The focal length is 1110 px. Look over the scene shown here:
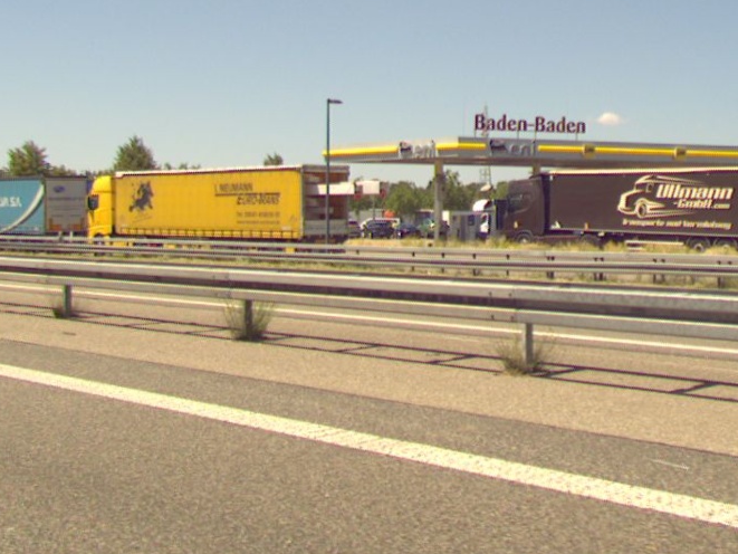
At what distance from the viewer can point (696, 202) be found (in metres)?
46.3

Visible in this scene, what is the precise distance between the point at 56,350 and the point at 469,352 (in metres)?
4.21

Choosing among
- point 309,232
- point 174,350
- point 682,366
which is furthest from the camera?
point 309,232

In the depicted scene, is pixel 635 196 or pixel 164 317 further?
pixel 635 196

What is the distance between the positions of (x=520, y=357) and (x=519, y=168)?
5795 cm

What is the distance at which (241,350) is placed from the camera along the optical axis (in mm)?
11725

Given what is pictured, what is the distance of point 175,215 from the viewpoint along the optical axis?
168ft

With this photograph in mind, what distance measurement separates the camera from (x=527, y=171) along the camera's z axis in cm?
6759

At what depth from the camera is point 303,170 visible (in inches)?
1773

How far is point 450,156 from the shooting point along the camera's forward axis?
2258 inches

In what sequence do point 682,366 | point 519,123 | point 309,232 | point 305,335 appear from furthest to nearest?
point 519,123
point 309,232
point 305,335
point 682,366

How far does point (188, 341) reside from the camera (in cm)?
1270

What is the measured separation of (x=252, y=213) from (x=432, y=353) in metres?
36.4

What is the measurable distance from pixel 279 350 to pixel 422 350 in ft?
4.78

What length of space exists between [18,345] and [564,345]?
19.0ft

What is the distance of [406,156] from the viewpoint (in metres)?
59.9

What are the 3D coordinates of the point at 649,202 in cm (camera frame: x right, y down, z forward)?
(1243, -315, 4816)

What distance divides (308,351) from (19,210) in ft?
179

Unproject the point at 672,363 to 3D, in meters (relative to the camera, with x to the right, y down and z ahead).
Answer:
(2.87, 0.80, 10.34)

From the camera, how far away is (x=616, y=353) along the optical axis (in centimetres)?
1121

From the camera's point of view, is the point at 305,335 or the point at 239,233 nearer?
the point at 305,335

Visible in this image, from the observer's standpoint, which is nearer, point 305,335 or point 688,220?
point 305,335

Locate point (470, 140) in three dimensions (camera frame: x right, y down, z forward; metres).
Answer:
(5.33, -6.90, 57.30)
